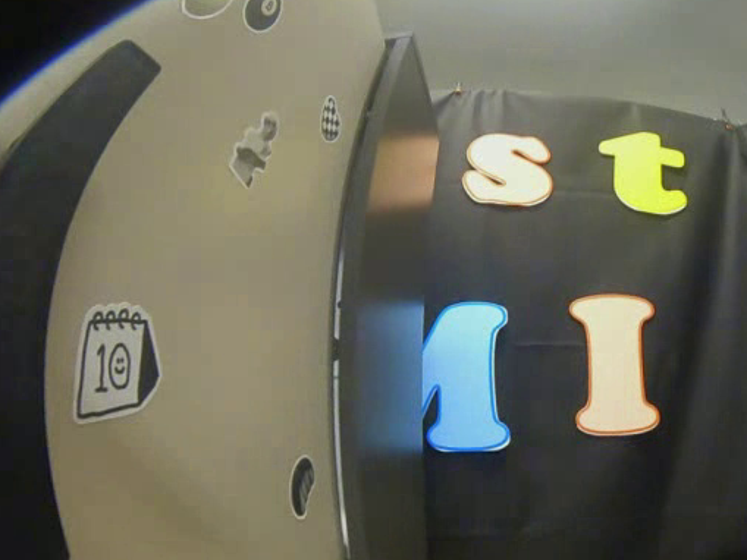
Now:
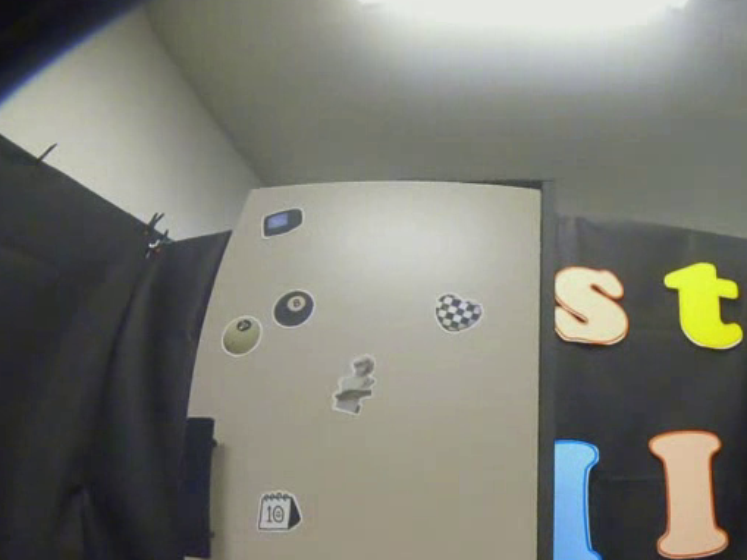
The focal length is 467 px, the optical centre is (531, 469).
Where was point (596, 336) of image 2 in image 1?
[514, 198]
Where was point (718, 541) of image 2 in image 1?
[647, 418]
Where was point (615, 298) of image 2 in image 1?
[539, 162]
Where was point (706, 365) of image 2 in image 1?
[642, 231]
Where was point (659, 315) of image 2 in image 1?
[589, 180]
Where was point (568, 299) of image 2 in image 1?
[484, 163]
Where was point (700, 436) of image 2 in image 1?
[631, 302]
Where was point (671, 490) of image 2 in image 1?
[593, 358]
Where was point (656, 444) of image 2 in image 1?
[577, 308]
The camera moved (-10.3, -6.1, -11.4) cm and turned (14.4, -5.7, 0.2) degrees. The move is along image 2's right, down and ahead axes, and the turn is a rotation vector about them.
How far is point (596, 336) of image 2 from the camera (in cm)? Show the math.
Same point in image 1: (514, 198)
Lens distortion: too large to triangulate
Depth ≈ 98.6 cm
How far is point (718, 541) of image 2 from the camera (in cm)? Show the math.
Same point in image 1: (647, 418)
Lens distortion: too large to triangulate
Depth ≈ 92.9 cm
